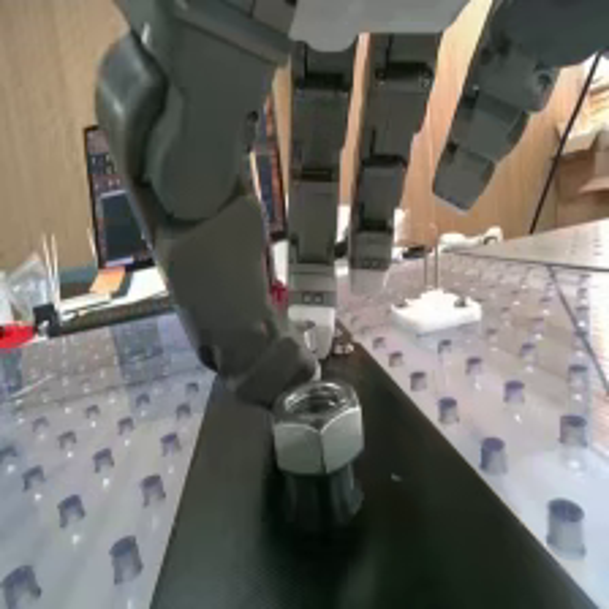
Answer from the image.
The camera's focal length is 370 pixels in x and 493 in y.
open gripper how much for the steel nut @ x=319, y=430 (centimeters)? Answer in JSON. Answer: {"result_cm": 1.7}
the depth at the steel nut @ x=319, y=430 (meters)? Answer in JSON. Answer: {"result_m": 0.073}
